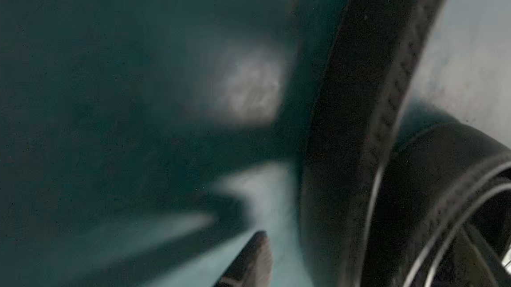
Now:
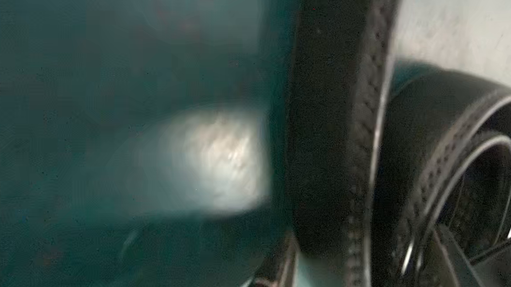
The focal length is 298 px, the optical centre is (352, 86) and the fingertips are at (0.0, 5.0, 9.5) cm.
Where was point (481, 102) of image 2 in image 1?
[490, 160]
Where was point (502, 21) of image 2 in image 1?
out of view
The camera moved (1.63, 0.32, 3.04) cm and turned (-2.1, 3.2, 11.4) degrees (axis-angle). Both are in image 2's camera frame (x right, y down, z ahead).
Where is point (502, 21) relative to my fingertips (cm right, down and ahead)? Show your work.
In image 1: out of view, so can't triangulate
Depth ≈ 15.2 cm
Right of the camera ≈ 7.7 cm
Down from the camera ≈ -3.1 cm
From the fingertips = (right, down, depth) - fingertips = (7.7, -3.1, 15.2) - (0.0, 5.0, 9.5) = (7.7, -8.1, 5.7) cm
If I closed now, would that point be between the fingertips? no
